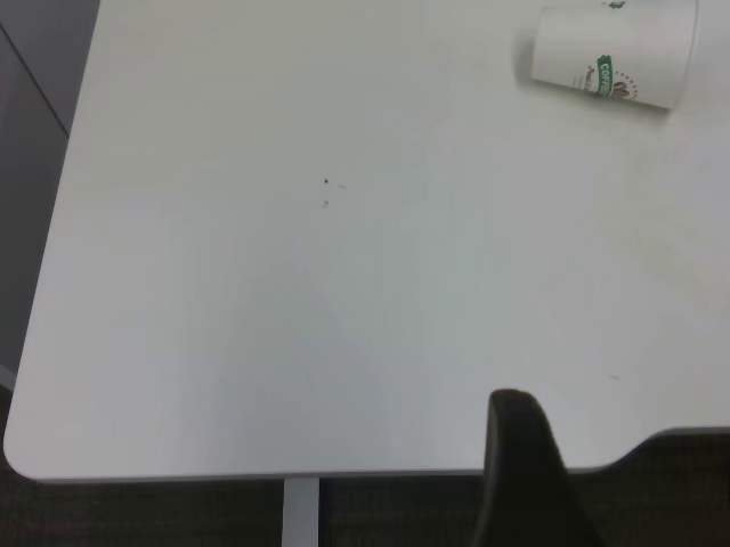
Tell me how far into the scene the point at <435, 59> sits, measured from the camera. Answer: Looks like 61.7cm.
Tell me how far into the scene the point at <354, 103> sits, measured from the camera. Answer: Looks like 59.8cm.
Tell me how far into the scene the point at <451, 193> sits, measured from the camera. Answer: Looks like 55.3cm.
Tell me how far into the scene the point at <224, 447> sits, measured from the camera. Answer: Looks like 46.5cm.
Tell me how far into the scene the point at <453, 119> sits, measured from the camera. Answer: Looks like 58.7cm.
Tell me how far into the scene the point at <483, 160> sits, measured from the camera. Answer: Looks like 56.7cm.
